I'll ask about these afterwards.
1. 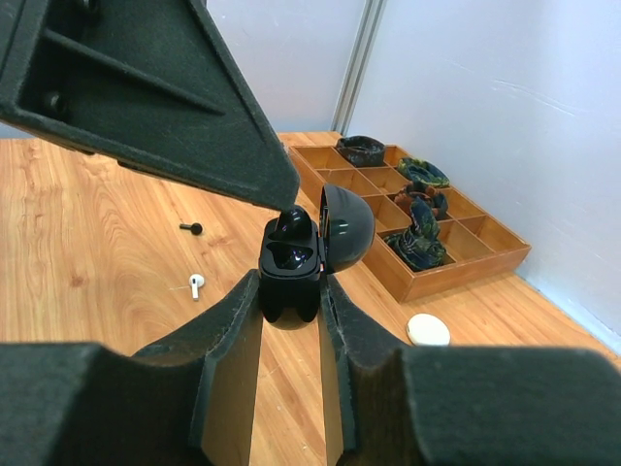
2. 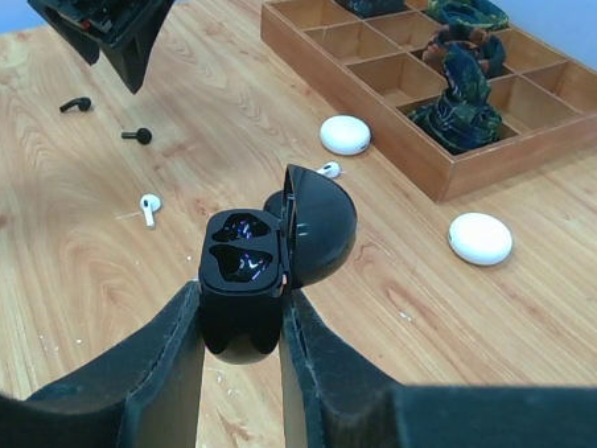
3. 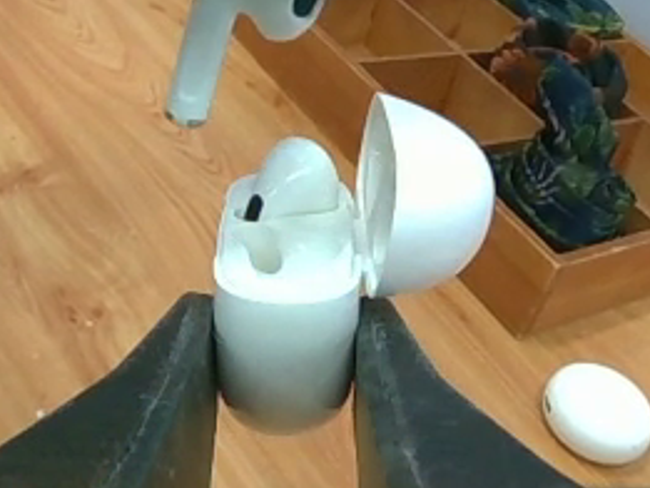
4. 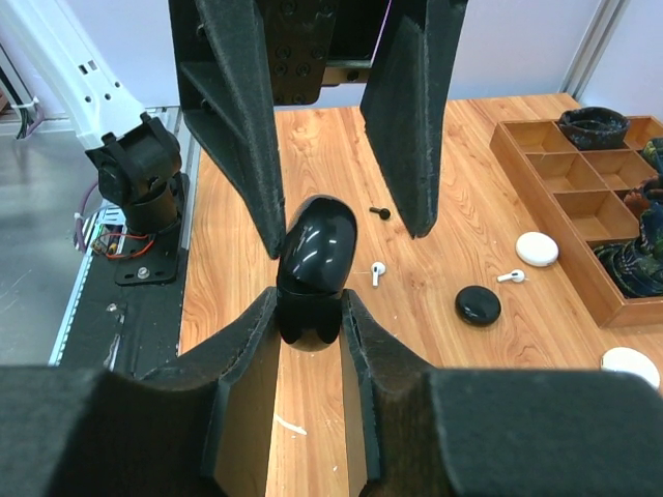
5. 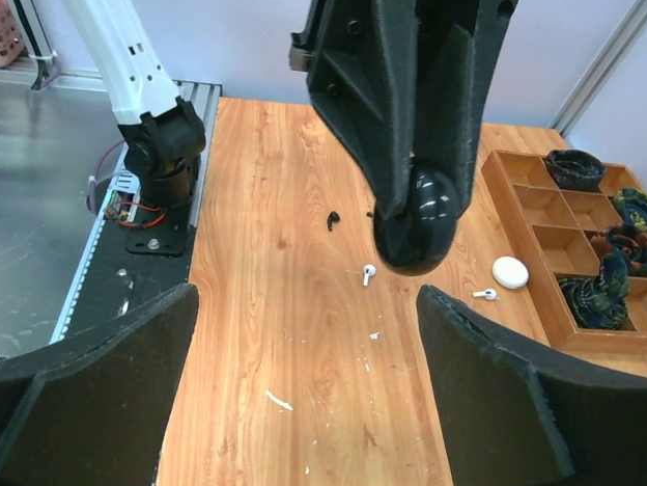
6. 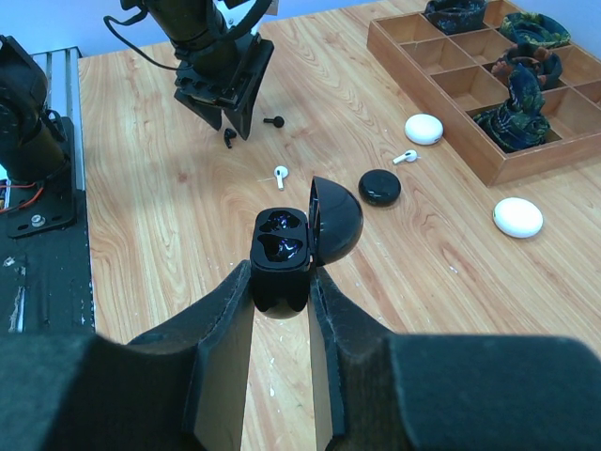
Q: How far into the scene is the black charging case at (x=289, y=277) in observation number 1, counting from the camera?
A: 4.6 inches or so.
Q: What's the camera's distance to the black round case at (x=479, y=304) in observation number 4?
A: 17.3 inches or so.
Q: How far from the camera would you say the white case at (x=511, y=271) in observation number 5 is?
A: The camera is 22.0 inches from the white case at (x=511, y=271) in observation number 5.
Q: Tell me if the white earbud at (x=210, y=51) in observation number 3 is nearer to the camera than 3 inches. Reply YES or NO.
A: NO
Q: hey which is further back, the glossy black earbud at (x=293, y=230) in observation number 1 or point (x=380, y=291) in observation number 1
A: Point (x=380, y=291) in observation number 1 sits farther back.
